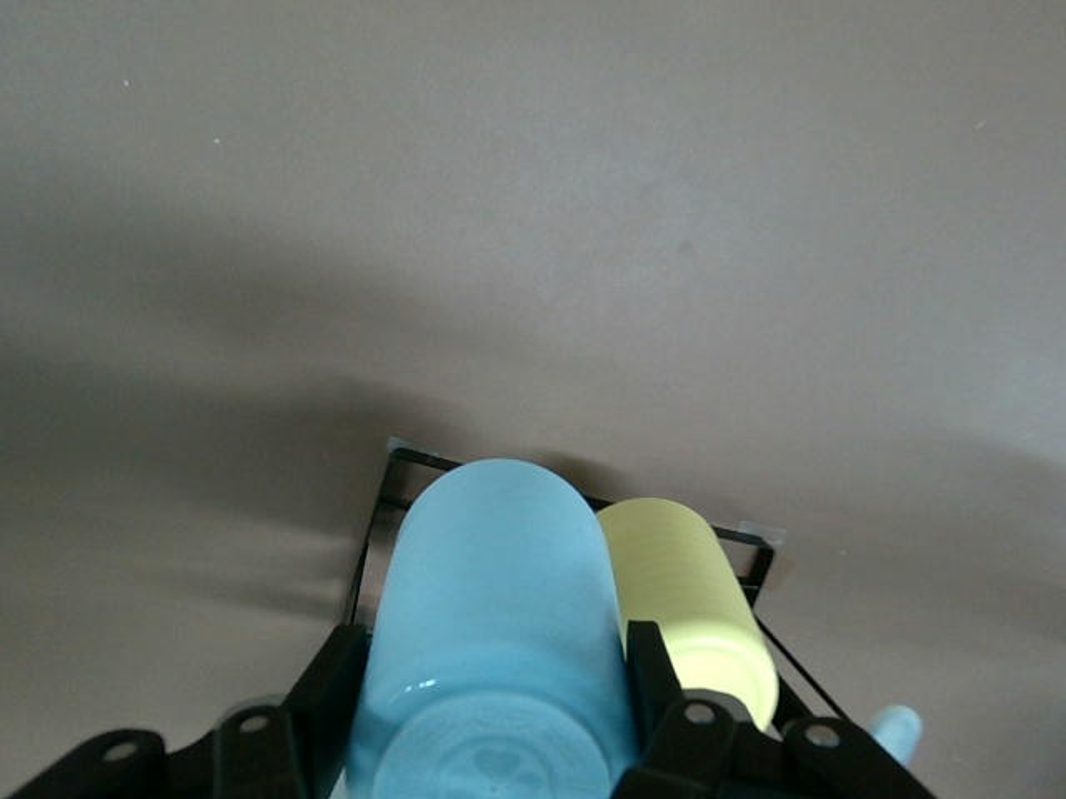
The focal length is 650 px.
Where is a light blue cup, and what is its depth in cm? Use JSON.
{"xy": [493, 698], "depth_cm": 11.6}
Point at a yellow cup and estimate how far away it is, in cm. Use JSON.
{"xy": [675, 578], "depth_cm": 23.7}
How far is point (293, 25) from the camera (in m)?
0.28
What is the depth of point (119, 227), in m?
0.29
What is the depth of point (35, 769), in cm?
34.8
